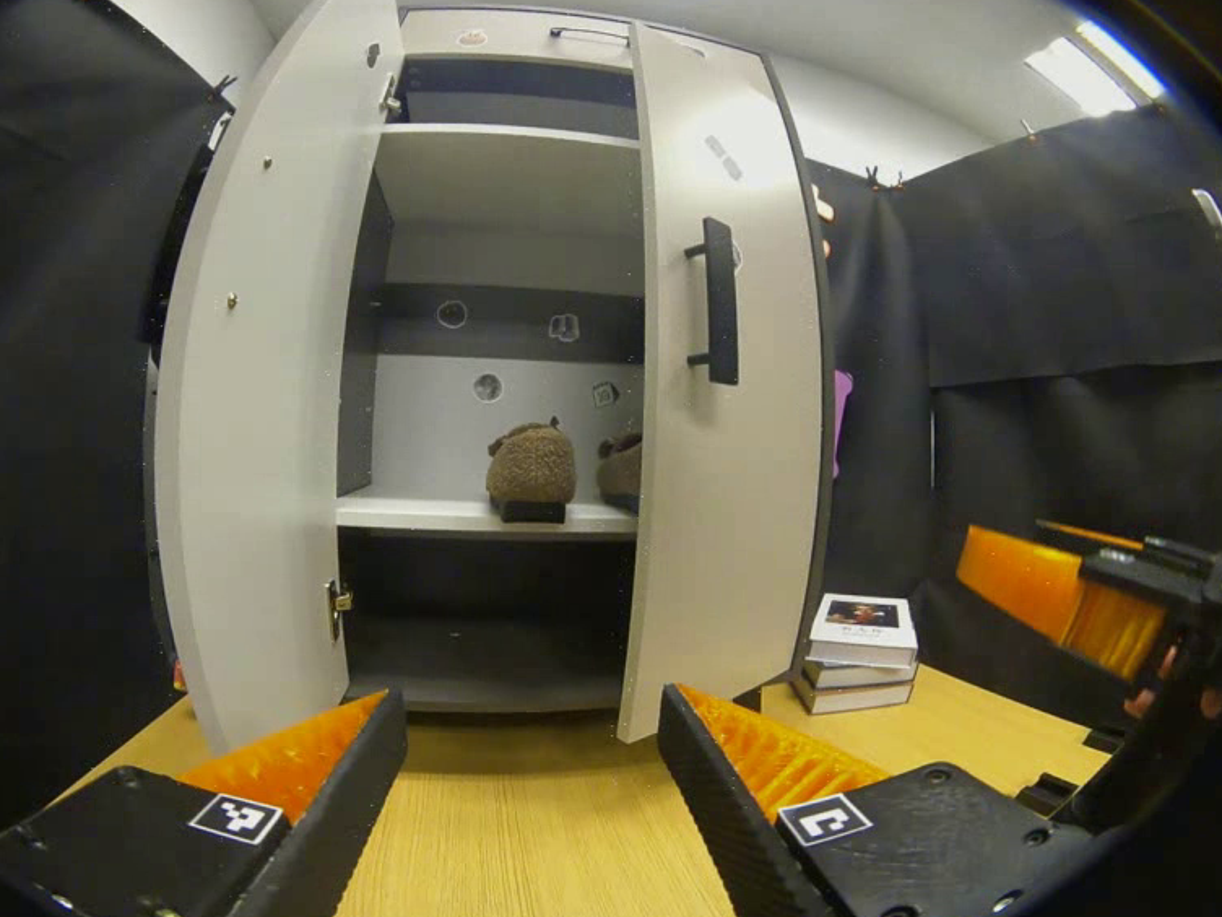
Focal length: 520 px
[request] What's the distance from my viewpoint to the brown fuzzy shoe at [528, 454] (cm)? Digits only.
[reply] 40.5
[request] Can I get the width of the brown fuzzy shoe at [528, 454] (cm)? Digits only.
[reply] 6.9
